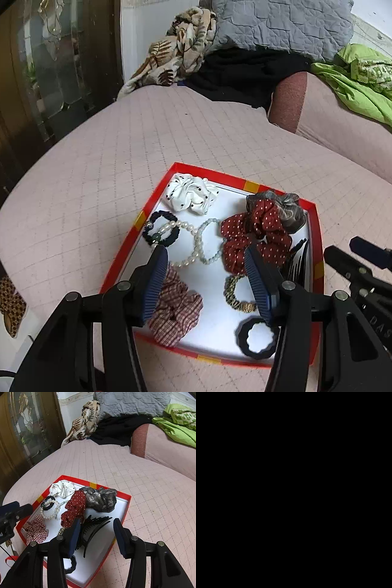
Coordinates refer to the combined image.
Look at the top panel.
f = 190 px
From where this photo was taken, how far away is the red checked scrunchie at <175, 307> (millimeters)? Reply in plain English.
The red checked scrunchie at <175, 307> appears at a camera distance of 167 millimeters.
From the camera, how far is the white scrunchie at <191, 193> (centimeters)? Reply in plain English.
The white scrunchie at <191, 193> appears at a camera distance of 25 centimeters.
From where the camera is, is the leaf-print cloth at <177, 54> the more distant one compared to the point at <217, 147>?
Yes
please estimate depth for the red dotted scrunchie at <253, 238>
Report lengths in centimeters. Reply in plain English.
The z-distance from the camera to the red dotted scrunchie at <253, 238> is 22 centimeters.
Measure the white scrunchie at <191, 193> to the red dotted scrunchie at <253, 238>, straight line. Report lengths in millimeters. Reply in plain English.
The vector from the white scrunchie at <191, 193> to the red dotted scrunchie at <253, 238> has a length of 100 millimeters.
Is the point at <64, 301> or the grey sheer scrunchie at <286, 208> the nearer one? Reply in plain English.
When the point at <64, 301> and the grey sheer scrunchie at <286, 208> are compared by distance to the camera, the closer is the point at <64, 301>.
